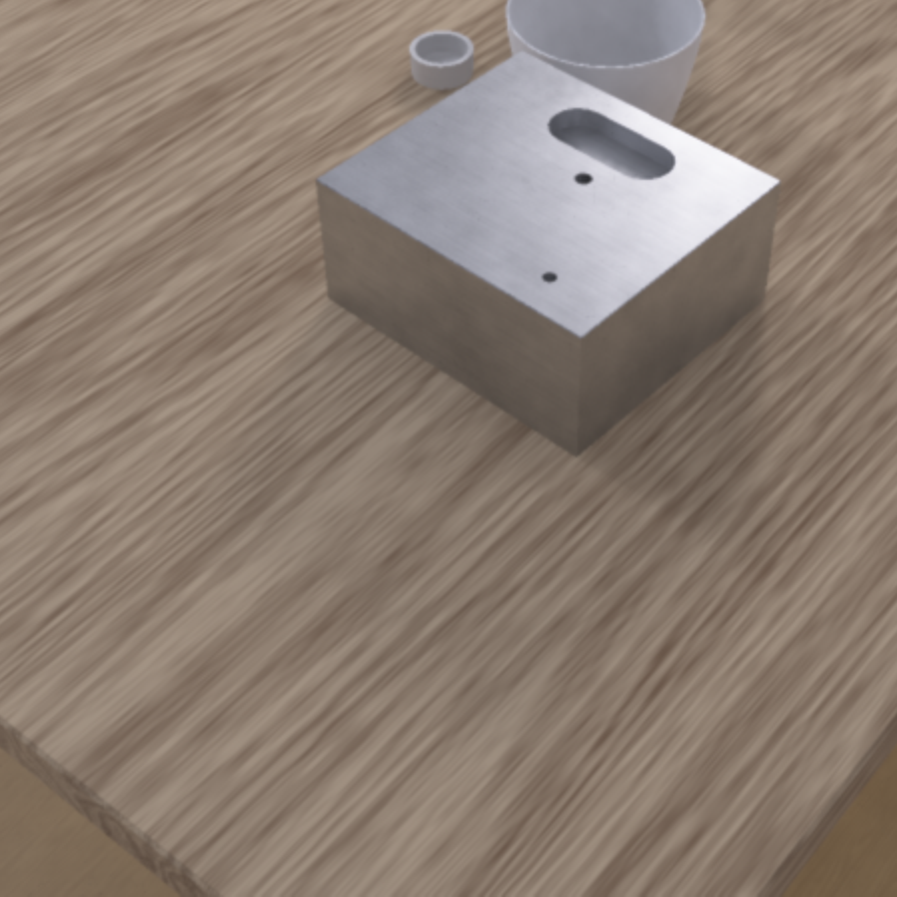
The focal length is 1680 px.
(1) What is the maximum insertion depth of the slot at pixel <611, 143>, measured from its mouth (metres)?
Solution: 0.011 m.
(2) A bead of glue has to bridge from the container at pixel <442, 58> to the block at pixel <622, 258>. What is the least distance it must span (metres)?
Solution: 0.087 m.
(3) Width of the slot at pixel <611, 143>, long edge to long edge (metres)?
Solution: 0.032 m.
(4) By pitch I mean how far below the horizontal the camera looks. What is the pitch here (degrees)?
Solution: 47°.
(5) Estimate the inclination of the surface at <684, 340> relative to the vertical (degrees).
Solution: 0°.
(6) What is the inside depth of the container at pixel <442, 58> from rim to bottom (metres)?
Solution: 0.013 m.
